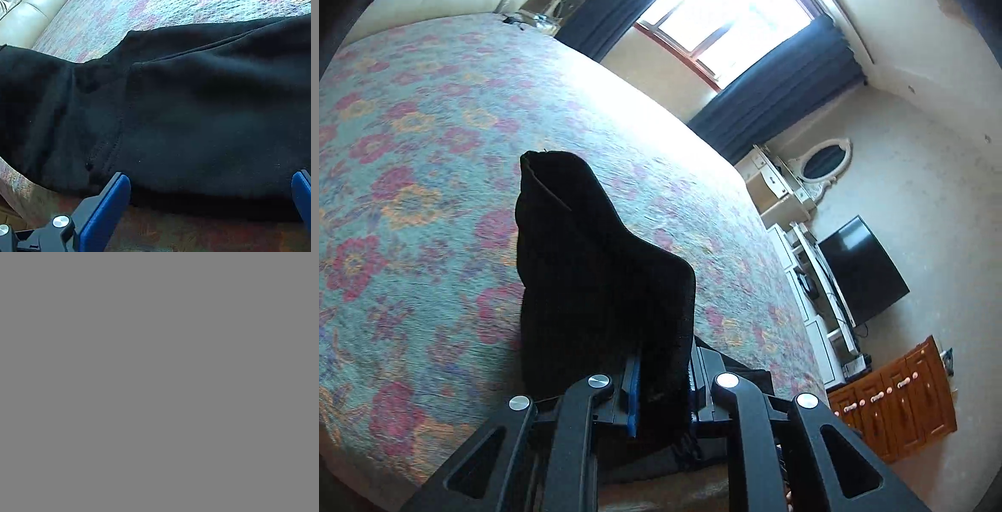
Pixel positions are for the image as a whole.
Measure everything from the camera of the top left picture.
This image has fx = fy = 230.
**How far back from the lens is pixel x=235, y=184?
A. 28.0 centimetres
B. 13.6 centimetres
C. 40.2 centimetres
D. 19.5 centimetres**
B.

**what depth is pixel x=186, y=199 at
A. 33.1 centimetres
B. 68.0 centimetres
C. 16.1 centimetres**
C.

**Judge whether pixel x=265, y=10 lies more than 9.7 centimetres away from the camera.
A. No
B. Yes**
B.

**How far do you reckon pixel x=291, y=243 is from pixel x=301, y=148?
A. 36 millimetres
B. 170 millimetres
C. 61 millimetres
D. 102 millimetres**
C.

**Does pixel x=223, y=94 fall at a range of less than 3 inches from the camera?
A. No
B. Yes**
A.

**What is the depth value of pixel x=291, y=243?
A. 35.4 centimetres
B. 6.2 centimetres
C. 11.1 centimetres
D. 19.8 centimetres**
C.

